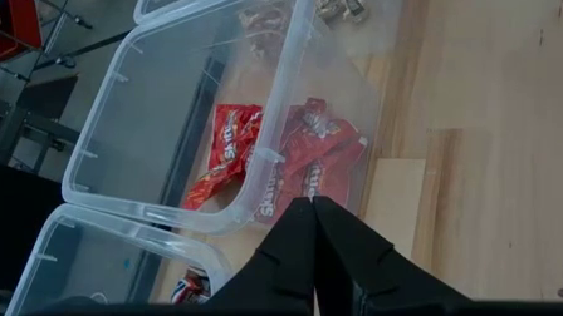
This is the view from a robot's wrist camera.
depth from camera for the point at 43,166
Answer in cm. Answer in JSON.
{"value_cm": 279.9}
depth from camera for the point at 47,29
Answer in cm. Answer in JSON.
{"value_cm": 361.7}
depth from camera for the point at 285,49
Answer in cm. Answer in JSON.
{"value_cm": 25.7}
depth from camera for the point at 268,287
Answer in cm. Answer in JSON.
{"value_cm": 6.1}
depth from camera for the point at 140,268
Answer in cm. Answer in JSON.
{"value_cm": 46.7}
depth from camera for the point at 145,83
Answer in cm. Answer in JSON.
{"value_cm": 43.1}
